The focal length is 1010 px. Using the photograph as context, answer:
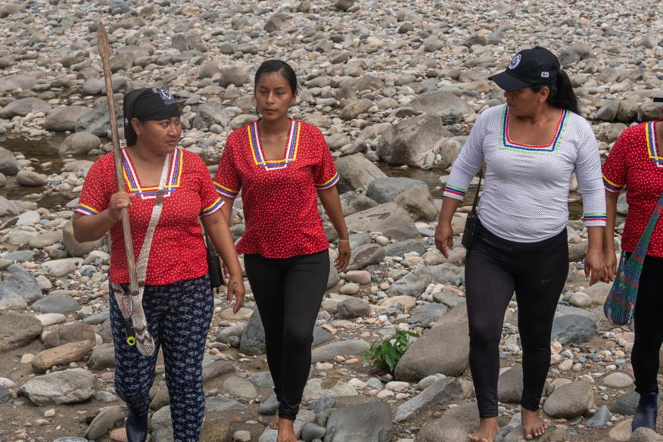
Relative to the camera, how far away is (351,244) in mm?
7157

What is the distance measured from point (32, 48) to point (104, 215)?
11.7 meters

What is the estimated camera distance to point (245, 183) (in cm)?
420

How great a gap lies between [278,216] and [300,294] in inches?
13.2

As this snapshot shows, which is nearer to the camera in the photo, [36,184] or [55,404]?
[55,404]

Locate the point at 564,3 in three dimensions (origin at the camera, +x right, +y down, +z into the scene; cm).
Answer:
(364, -340, 1563)

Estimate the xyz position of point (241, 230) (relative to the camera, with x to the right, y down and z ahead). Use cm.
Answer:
(-69, 7, 774)

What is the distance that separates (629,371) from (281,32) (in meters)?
9.91

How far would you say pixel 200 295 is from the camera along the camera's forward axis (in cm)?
404

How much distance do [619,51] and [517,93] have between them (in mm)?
9306

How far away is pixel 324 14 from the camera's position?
14858 mm

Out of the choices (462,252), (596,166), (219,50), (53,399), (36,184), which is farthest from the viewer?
(219,50)

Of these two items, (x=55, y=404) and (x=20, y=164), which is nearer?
(x=55, y=404)

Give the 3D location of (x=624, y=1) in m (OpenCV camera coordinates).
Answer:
(4.61, -3.46, 15.74)

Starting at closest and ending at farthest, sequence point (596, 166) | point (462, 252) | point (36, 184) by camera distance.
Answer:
1. point (596, 166)
2. point (462, 252)
3. point (36, 184)

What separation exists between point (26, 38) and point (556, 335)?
11737 millimetres

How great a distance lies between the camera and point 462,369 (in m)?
5.18

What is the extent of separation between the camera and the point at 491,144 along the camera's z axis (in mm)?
4105

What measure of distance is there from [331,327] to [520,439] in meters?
1.83

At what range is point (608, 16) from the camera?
47.7ft

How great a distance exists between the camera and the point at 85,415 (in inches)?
192

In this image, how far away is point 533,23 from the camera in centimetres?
1411

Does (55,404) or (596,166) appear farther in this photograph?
(55,404)
